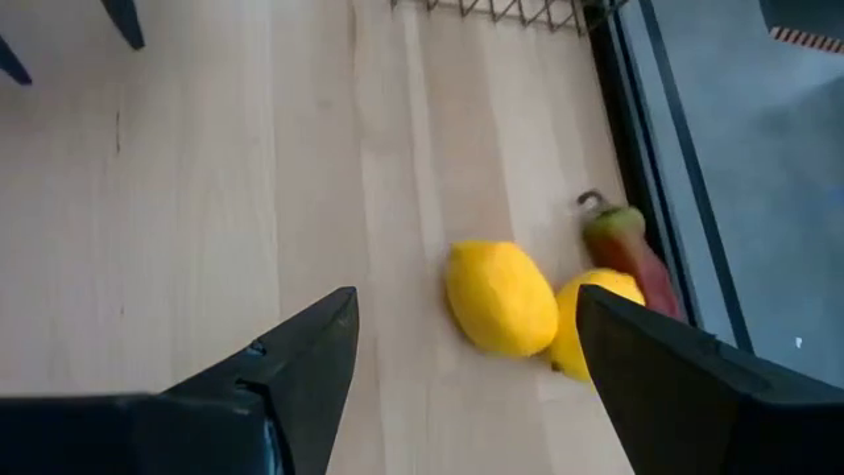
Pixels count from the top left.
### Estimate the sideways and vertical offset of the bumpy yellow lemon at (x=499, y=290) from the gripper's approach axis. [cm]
Move the gripper 2.8 centimeters right and 4.4 centimeters down.

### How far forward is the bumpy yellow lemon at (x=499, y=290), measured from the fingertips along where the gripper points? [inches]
Approx. 3.7 inches.

